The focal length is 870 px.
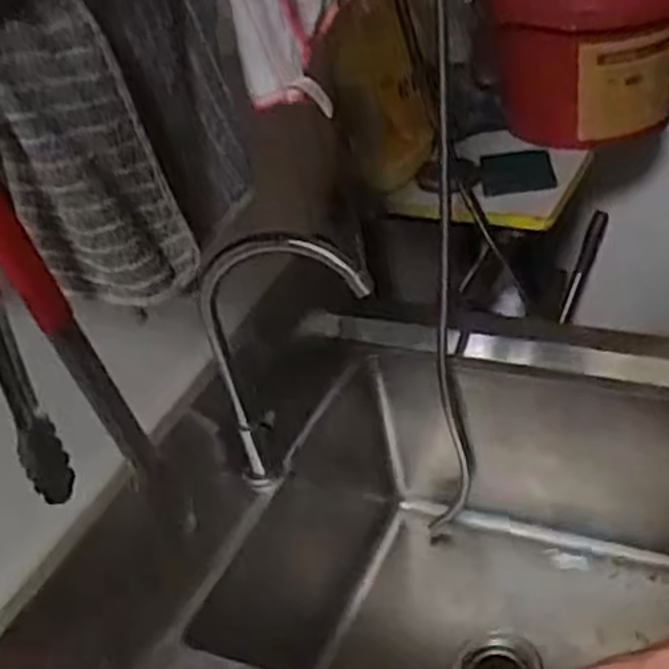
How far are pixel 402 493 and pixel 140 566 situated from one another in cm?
42.1

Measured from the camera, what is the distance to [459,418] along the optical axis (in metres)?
1.08

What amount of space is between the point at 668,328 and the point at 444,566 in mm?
922

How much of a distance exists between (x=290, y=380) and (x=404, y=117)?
34.7 cm

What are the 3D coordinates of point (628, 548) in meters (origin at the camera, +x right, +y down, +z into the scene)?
(0.378, 0.275, 1.060)

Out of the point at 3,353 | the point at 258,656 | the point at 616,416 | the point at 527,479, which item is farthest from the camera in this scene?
the point at 258,656

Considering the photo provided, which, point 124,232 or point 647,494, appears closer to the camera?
point 124,232

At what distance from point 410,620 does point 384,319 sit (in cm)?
39.4

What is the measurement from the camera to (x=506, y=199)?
43.43 inches

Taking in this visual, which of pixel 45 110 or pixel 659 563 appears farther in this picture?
pixel 659 563

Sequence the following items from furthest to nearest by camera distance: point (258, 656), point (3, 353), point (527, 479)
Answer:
point (258, 656)
point (527, 479)
point (3, 353)

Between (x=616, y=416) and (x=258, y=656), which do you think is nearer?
(x=616, y=416)

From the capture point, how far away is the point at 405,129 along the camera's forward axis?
108.3 cm

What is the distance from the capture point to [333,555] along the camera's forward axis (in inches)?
48.14

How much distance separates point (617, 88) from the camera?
44.79 inches

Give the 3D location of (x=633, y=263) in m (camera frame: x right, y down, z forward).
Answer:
(0.573, -0.136, 1.630)

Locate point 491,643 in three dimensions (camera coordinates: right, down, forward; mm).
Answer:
(195, 384, 1030)

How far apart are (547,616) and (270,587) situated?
395 mm

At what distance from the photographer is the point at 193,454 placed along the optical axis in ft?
3.00

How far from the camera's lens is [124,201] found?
0.50m

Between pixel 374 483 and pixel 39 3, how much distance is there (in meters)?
0.85

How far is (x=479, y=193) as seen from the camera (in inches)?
43.87

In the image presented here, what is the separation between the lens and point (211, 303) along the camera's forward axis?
81.2 cm
